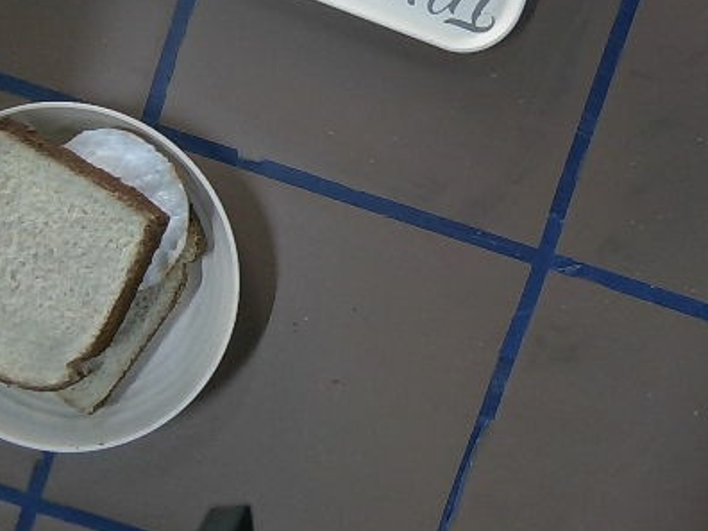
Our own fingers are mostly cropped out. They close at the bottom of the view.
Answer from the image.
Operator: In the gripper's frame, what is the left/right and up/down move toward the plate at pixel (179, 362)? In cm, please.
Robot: left 16.5; down 6.1
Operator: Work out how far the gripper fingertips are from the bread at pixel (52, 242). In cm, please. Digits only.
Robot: 36.8
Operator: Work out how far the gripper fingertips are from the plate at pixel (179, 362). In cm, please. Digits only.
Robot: 36.5
